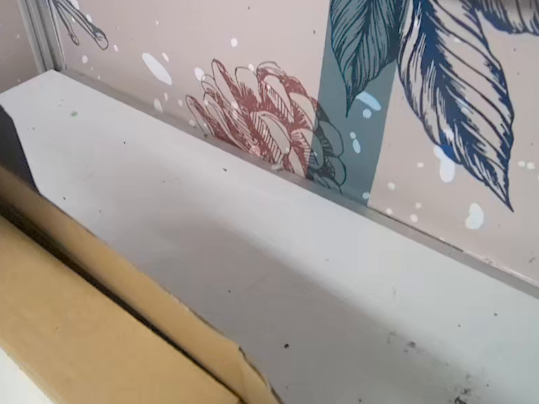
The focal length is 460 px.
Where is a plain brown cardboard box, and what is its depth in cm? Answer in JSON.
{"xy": [159, 387], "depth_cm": 21.3}
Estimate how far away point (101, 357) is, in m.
0.226
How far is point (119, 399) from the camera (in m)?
0.213
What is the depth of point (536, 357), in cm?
39.5
